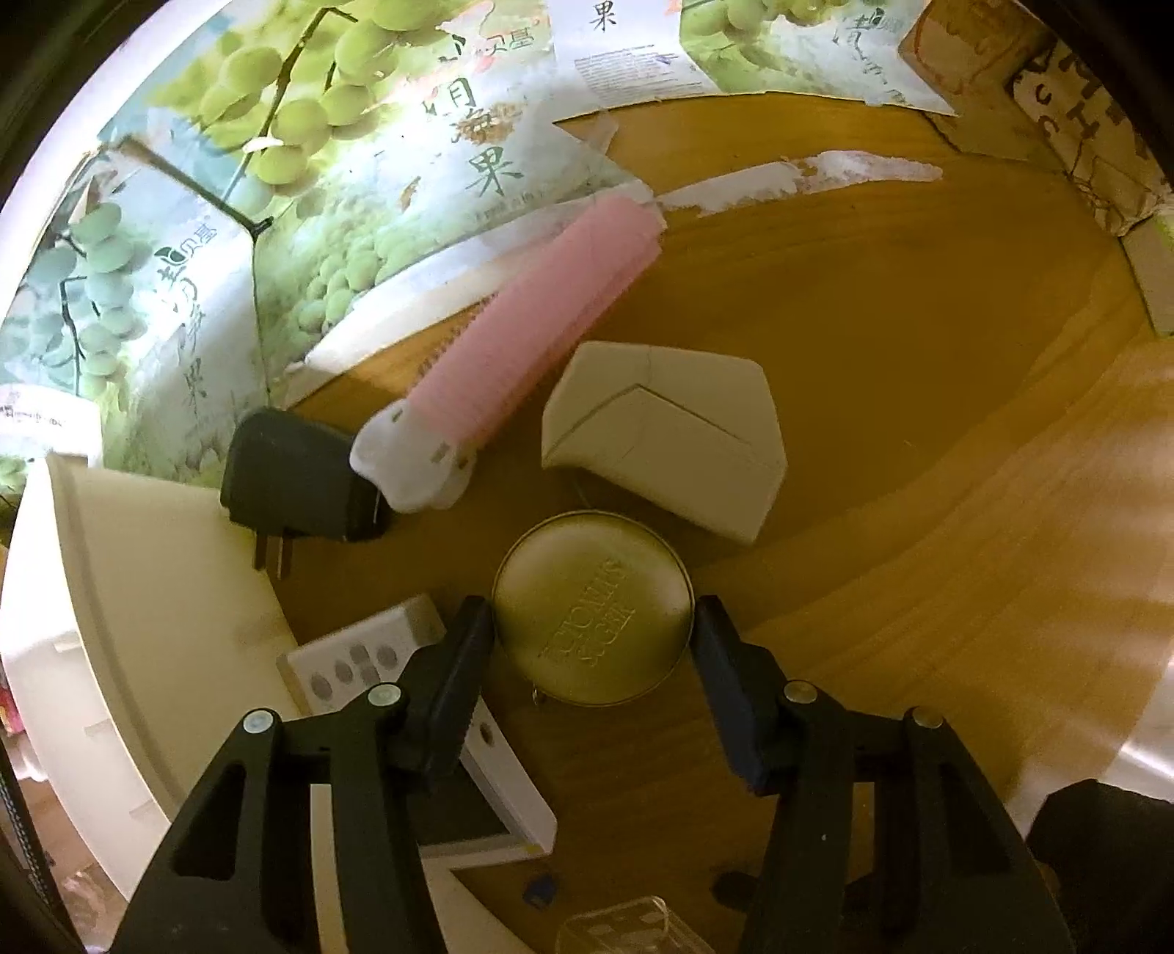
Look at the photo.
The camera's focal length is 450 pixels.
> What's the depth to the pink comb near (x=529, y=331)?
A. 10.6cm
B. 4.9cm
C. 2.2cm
A
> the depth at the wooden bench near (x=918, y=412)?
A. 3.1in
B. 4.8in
B
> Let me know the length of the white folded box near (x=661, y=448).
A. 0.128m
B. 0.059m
B
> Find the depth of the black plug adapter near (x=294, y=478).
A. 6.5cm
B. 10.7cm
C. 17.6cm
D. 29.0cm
B
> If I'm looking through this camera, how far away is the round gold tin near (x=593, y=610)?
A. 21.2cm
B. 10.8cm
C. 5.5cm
B
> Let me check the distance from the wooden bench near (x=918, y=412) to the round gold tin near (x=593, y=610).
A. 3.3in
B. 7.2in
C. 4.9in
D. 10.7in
C
